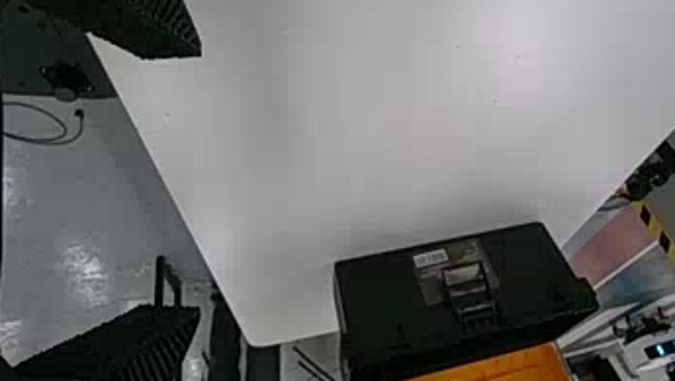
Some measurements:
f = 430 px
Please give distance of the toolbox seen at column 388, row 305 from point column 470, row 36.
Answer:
They're about 362 mm apart.
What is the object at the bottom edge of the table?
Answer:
It is a black toolbox with a latch on it.
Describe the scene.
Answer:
A white tabletop fills most of the view, with a black and orange case at its lower edge. Dark ridged gripper fingers show on the left, above a shiny grey floor with a cable on it. Some equipment and black-and-yellow striped tape are visible on the right.
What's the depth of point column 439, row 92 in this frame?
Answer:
372 mm or so.
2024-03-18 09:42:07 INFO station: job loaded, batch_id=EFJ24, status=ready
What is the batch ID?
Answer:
The batch ID is EFJ24.
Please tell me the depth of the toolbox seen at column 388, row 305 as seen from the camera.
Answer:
Roughly 560 mm.
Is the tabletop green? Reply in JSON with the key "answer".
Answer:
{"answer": "no"}
